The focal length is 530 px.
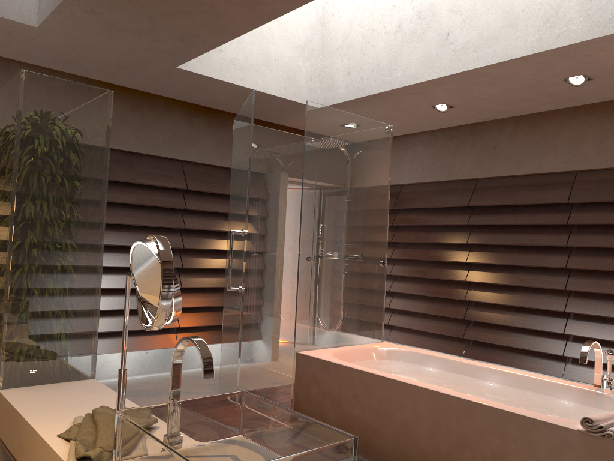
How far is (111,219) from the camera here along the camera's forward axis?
4666 mm

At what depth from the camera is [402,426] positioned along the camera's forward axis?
9.36ft

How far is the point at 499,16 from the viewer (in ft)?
11.7

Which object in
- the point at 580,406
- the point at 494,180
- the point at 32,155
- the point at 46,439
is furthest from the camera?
the point at 494,180

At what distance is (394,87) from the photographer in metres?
4.24

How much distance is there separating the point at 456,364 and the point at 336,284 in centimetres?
97

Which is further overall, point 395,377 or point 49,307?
point 395,377

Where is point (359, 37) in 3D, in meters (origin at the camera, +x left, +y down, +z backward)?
(-0.45, -1.66, -4.58)

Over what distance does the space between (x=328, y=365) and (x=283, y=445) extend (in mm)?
2116

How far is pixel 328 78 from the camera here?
4.85 metres

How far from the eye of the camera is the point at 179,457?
0.93 m

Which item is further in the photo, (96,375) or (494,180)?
(494,180)

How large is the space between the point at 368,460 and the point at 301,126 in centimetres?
364

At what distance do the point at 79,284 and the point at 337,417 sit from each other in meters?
1.79

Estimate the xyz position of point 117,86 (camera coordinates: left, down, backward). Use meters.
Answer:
(1.70, -1.29, -4.77)

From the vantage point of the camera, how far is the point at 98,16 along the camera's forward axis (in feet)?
10.3

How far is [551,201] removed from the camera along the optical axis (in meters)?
4.73

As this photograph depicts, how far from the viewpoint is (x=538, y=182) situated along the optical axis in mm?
4954

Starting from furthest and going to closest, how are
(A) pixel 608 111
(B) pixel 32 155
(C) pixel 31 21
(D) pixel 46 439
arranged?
(A) pixel 608 111
(C) pixel 31 21
(B) pixel 32 155
(D) pixel 46 439

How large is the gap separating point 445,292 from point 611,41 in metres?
3.00

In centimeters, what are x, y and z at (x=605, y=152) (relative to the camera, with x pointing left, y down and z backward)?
(-252, -66, -449)

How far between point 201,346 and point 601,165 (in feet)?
14.3

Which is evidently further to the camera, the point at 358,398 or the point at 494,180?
the point at 494,180
